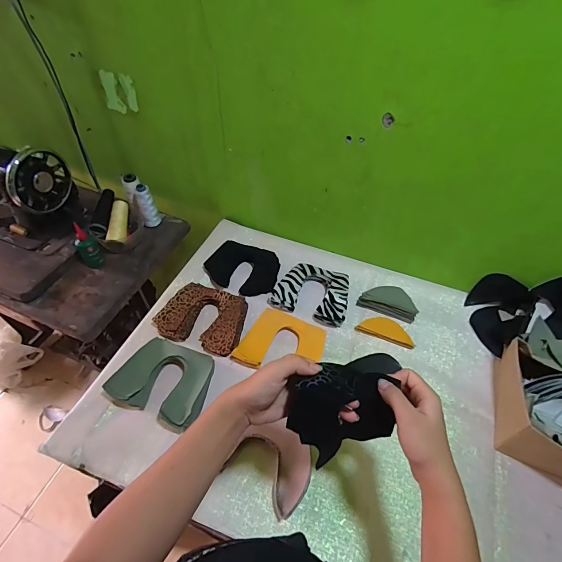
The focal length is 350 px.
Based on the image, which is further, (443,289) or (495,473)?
(443,289)

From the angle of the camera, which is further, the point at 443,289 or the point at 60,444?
the point at 443,289

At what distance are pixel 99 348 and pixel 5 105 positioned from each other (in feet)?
2.50

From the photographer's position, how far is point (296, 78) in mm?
595

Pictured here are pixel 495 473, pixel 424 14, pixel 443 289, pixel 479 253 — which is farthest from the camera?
pixel 443 289

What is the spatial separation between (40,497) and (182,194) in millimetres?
1129

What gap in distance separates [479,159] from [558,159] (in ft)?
0.37

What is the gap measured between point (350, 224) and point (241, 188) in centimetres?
27.8

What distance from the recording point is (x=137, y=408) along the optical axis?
0.61 meters

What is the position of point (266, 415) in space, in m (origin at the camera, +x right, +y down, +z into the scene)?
(-0.016, 0.145, 0.377)

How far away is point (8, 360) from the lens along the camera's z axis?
1.36 metres

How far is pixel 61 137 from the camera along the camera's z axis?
1.04 meters

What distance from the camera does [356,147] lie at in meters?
0.65

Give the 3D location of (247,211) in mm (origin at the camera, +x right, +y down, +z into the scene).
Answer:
(-85, -178, 888)

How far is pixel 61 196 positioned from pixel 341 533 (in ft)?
2.85

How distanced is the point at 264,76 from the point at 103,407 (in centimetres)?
64.8

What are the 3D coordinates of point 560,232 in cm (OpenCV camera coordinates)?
(50.1, -8.6, 62.4)

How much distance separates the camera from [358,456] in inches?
22.26

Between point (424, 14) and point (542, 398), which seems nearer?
point (424, 14)

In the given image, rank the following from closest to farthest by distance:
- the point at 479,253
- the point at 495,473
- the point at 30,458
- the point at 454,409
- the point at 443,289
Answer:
1. the point at 495,473
2. the point at 454,409
3. the point at 479,253
4. the point at 443,289
5. the point at 30,458

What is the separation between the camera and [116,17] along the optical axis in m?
0.68

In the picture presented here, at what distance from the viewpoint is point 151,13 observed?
0.64 m

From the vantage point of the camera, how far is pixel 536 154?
56.0 cm
